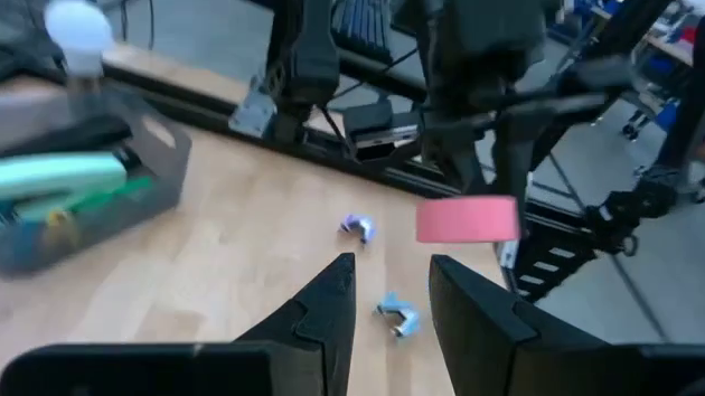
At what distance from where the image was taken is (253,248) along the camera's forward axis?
416 mm

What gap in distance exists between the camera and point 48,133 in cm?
36.8

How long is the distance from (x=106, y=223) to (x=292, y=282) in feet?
0.635

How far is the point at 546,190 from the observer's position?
8.651ft

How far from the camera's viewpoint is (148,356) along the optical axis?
3.6cm

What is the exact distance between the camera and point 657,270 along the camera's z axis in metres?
2.298

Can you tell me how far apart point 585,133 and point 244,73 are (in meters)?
3.431

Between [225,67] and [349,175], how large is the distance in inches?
83.05

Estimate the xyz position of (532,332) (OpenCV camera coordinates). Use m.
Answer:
(0.031, 0.023, 0.061)

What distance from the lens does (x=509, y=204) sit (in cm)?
20.8

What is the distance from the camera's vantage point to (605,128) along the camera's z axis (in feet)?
13.233

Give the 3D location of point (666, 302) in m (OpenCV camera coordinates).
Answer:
(1.833, 0.611, 2.066)

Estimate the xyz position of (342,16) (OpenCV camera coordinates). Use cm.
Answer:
(-2.1, -39.5, 78.9)

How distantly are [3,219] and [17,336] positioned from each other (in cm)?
11.5

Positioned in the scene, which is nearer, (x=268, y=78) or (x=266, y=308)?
(x=266, y=308)

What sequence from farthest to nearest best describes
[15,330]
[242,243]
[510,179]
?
[242,243] → [15,330] → [510,179]

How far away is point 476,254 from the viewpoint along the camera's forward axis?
53.8cm

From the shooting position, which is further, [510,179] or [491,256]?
[491,256]

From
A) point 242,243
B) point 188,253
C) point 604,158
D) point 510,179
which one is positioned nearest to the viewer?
point 510,179

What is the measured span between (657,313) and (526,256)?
6.432 ft

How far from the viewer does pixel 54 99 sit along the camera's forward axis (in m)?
0.392

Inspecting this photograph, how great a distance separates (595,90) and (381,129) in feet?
0.457

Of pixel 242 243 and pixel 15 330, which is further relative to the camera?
pixel 242 243
